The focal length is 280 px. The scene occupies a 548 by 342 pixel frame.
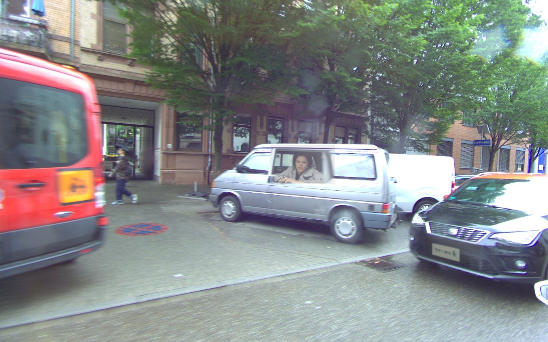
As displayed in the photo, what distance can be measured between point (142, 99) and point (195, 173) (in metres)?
4.00

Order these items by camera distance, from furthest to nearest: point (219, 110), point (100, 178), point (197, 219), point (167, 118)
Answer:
point (167, 118) > point (219, 110) > point (197, 219) > point (100, 178)

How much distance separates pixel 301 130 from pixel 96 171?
550 inches

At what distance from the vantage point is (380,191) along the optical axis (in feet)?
17.7

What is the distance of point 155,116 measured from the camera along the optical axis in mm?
14421

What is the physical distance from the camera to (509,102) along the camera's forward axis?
18.4m

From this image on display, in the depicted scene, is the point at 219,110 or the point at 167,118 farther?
the point at 167,118

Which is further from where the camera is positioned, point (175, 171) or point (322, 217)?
point (175, 171)

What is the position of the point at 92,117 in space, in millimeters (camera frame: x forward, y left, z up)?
(3372, 2204, 637)

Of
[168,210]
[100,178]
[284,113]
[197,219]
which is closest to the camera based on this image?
[100,178]

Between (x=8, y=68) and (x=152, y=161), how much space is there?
43.7 feet

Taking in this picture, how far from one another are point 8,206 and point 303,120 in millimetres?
14960

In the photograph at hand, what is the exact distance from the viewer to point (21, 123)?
279 cm

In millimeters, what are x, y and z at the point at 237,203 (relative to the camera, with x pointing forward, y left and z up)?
(6824, 935, -721)

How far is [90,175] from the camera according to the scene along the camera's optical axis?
3.34 metres

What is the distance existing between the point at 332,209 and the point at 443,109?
1334 cm

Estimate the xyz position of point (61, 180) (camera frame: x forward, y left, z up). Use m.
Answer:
(3.07, 2.35, -0.08)

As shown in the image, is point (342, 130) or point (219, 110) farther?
point (342, 130)

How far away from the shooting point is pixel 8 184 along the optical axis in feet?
8.84

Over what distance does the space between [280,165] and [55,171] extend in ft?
14.5

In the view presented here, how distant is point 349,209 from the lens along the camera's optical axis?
230 inches

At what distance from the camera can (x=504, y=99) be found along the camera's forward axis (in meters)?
18.1

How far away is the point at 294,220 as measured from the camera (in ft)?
24.1
